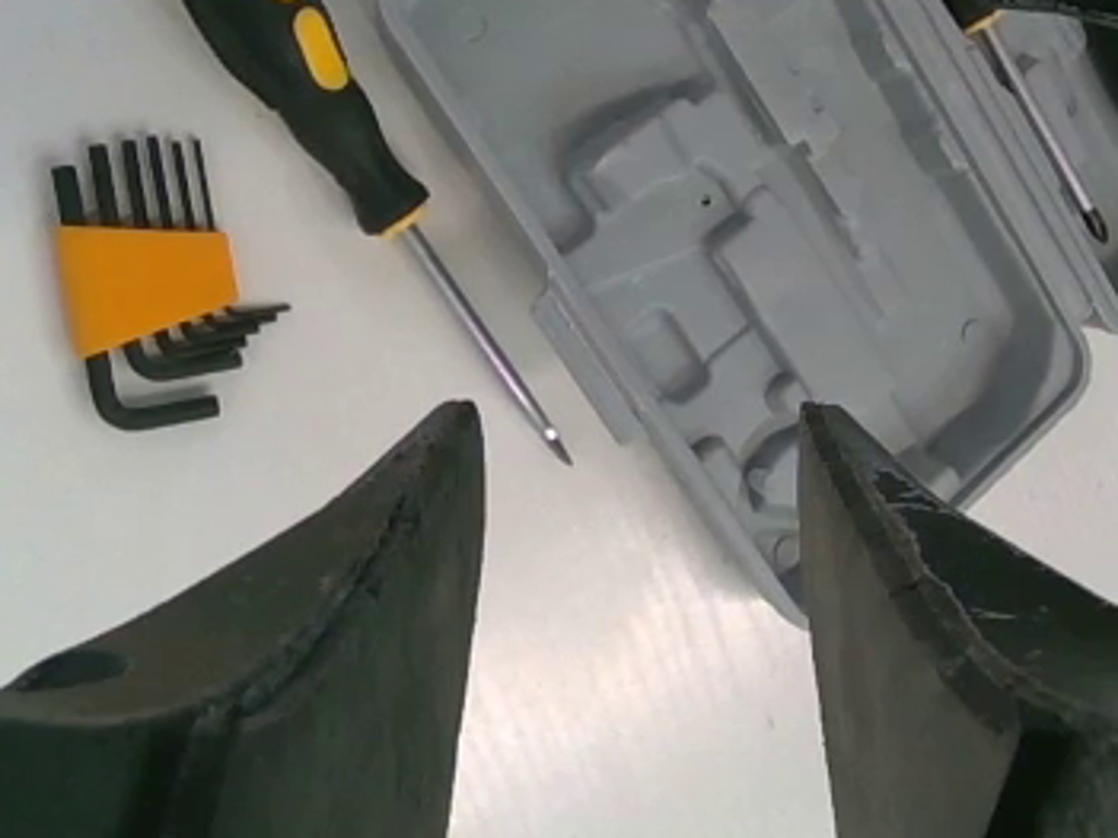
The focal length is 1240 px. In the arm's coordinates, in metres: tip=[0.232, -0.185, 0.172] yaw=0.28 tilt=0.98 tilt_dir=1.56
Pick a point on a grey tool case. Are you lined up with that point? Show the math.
Grey tool case: at (778, 186)
Spot straight below the gripper: (384, 391)
Gap right in the picture ≈ 0.101 m
Gap up in the picture ≈ 0.052 m
Picture right, in the arm's axes = (cos(yaw), sin(yaw)) = (cos(0.28), sin(0.28)) = (0.961, 0.276)
Picture up, in the arm's axes = (-sin(yaw), cos(yaw)) = (-0.276, 0.961)
Move = gap right · picture right + gap up · picture up = 0.101 · (0.961, 0.276) + 0.052 · (-0.276, 0.961) = (0.083, 0.078) m
Goal = tip + move = (0.232, -0.185) + (0.083, 0.078) = (0.315, -0.107) m
Length of the move = √(0.083² + 0.078²) = 0.114 m
Lined up (within 0.02 m)? 0.114 ≥ 0.02, so no
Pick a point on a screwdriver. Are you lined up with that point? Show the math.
Screwdriver: at (269, 27)
Spot straight below the gripper: (384, 391)
Gap right in the picture ≈ -0.029 m
Gap up in the picture ≈ 0.080 m
Picture right, in the arm's axes = (cos(yaw), sin(yaw)) = (cos(0.28), sin(0.28)) = (0.961, 0.276)
Picture up, in the arm's axes = (-sin(yaw), cos(yaw)) = (-0.276, 0.961)
Move = gap right · picture right + gap up · picture up = -0.029 · (0.961, 0.276) + 0.080 · (-0.276, 0.961) = (-0.050, 0.069) m
Goal = tip + move = (0.232, -0.185) + (-0.050, 0.069) = (0.182, -0.116) m
Length of the move = √((-0.050)² + 0.069²) = 0.085 m
Lined up (within 0.02 m)? 0.085 ≥ 0.02, so no
